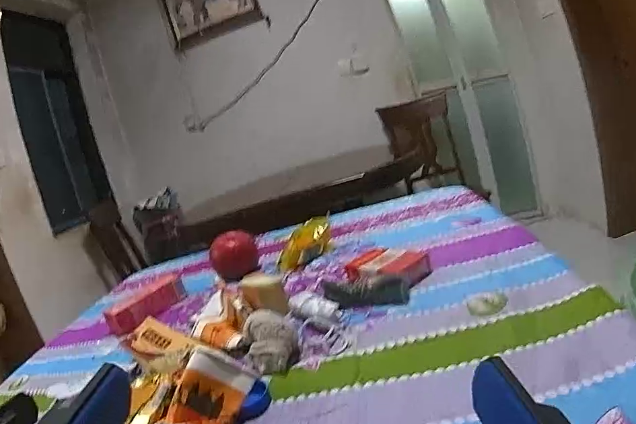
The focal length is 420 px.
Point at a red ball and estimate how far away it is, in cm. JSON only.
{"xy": [234, 254], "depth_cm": 64.5}
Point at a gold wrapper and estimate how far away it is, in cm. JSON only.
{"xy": [309, 239], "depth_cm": 63.3}
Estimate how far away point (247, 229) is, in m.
1.427
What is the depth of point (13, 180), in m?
1.552
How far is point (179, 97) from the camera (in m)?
2.463
